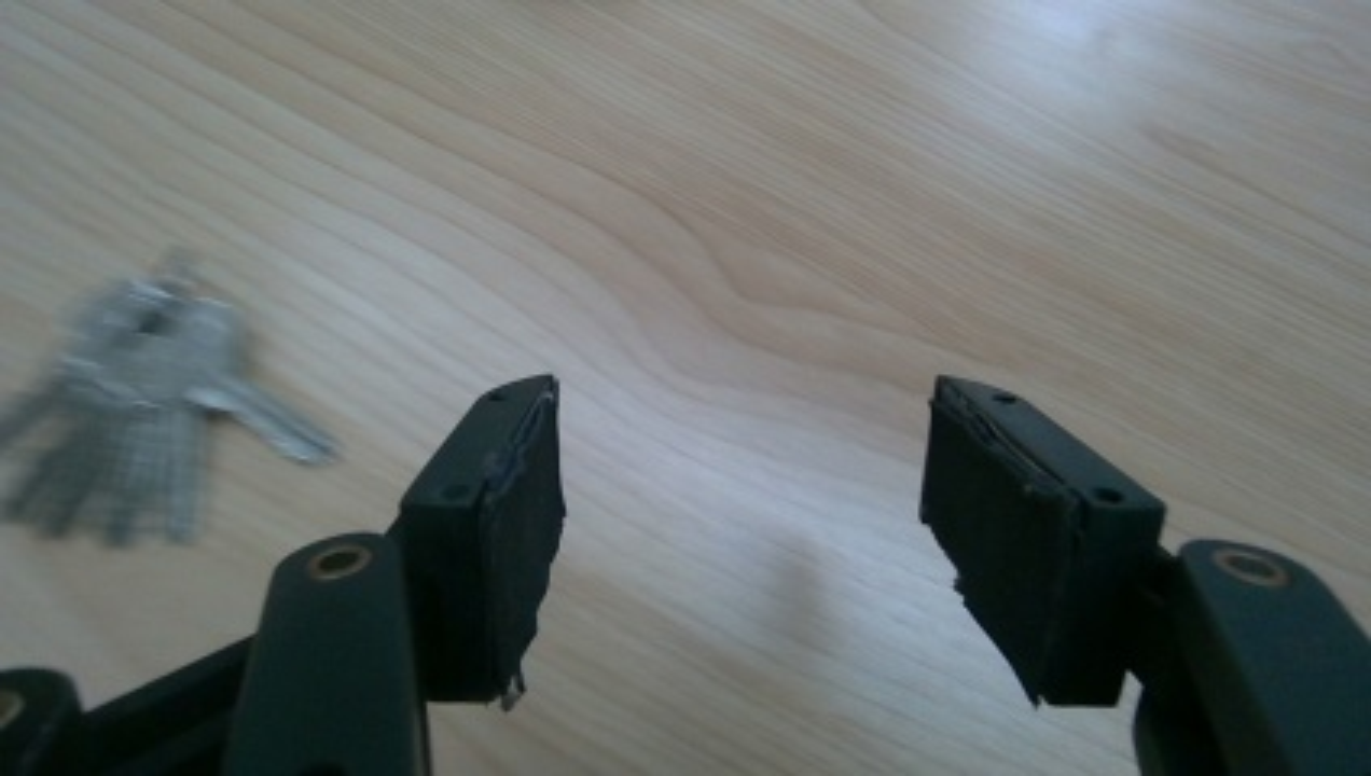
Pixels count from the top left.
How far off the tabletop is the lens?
14.8 cm.
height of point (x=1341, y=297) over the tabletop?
0.0 cm.
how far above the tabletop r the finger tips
4.2 cm.
